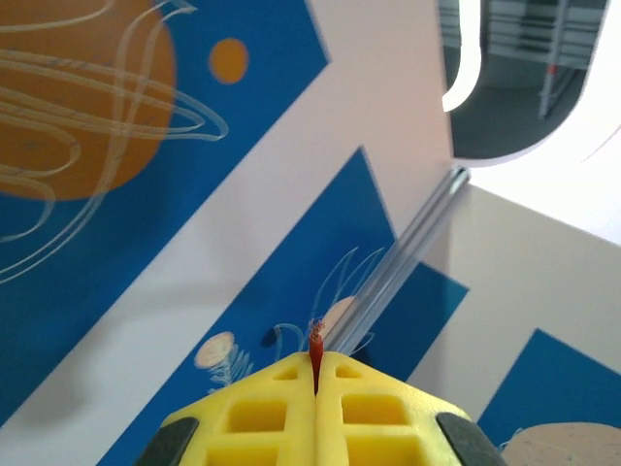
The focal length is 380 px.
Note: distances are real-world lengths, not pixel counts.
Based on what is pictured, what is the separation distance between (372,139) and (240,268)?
0.239 meters

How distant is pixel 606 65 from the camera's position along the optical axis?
1468 mm

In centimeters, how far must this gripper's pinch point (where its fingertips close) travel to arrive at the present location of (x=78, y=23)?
25.1

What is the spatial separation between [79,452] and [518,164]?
7.914ft

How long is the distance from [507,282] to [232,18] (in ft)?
1.857

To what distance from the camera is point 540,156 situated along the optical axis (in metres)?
2.053

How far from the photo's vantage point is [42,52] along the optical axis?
22.0 centimetres

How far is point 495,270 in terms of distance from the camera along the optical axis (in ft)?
2.104

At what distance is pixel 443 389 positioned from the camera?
0.579m

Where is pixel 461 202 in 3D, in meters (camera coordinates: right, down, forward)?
(0.285, -0.057, 0.723)

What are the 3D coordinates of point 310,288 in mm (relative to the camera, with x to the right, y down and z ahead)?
(0, 80, 546)

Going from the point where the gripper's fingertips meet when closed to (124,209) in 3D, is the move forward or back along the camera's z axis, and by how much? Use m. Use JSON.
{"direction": "forward", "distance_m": 0.203}

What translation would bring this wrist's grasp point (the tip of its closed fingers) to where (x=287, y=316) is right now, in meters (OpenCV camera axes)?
(-0.034, 0.084, 0.442)

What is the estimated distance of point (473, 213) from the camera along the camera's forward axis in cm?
70.5

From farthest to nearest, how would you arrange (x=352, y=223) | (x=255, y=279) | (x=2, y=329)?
(x=352, y=223) > (x=255, y=279) > (x=2, y=329)

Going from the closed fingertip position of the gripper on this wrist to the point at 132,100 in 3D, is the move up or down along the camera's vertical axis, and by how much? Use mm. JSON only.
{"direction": "up", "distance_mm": 128}

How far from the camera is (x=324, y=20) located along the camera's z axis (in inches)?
14.15

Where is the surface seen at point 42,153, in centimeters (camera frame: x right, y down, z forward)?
(-17.2, -5.0, 24.1)

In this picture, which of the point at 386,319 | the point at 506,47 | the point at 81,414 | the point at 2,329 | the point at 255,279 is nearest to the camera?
the point at 2,329

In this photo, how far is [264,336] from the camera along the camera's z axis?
0.513m

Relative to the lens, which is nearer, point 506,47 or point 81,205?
point 81,205

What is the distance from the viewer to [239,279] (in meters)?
0.427

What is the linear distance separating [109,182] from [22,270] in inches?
3.29

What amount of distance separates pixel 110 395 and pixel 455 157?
105.12 inches

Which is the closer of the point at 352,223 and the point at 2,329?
the point at 2,329

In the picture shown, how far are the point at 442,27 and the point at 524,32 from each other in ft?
1.537
